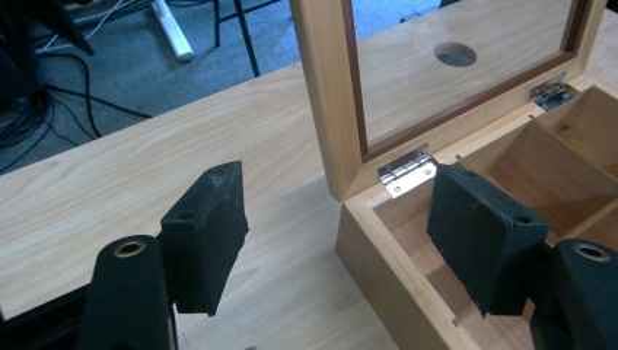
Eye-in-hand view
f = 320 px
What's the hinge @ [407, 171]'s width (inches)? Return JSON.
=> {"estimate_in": 0.7}
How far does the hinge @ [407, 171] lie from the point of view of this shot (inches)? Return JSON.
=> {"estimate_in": 7.5}
